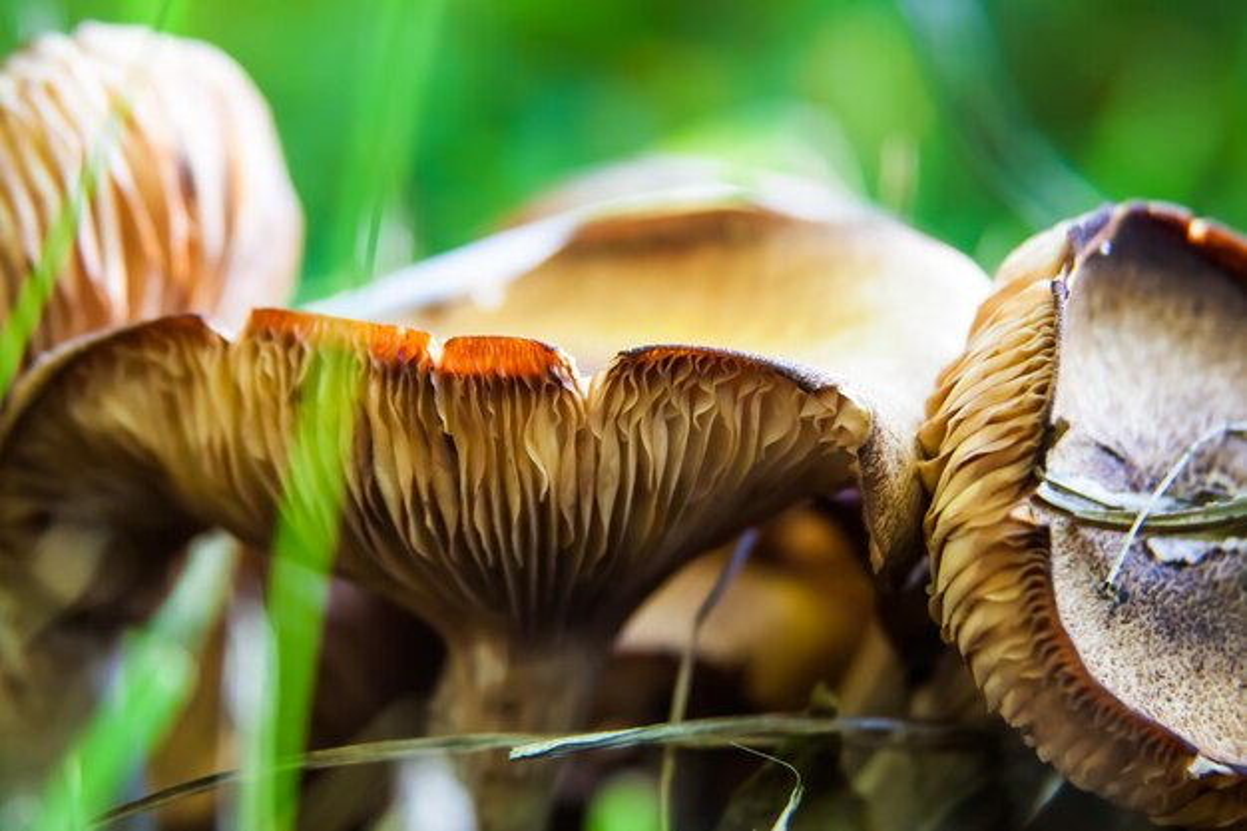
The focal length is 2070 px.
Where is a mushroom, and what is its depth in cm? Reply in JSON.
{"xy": [726, 299], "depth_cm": 21.1}
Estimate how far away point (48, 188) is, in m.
0.194
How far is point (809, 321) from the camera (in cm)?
19.9
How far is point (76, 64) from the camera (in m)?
0.198
